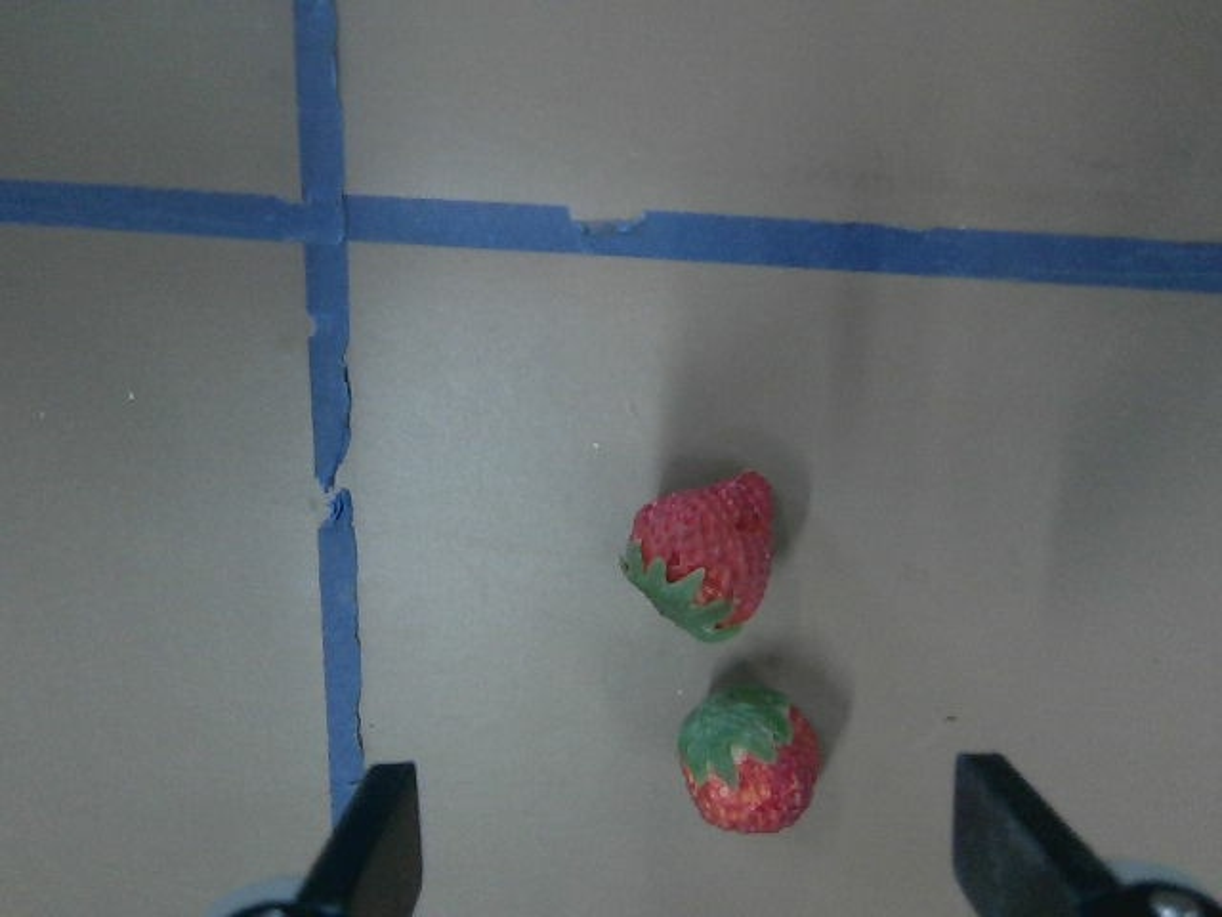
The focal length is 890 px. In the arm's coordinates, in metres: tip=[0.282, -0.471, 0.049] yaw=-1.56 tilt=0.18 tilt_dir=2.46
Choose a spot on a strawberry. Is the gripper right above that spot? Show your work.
Strawberry: pixel (697, 554)
Spot straight below the gripper: (692, 644)
Error right in the image ≈ 0.002 m
Error up in the image ≈ 0.033 m
Image right, in the arm's axes = (cos(yaw), sin(yaw)) = (cos(-1.56), sin(-1.56)) = (0.011, -1.000)
Image up, in the arm's axes = (-sin(yaw), cos(yaw)) = (1.000, 0.011)
Move = error right × image right + error up × image up = 0.002 × (0.011, -1.000) + 0.033 × (1.000, 0.011) = (0.033, -0.002) m
New position = tip + move = (0.282, -0.471) + (0.033, -0.002) = (0.315, -0.473) m
Distance to move = √(0.033² + (-0.002)²) = 0.033 m
Lined up (within 0.02 m)? 0.033 ≥ 0.02, so no
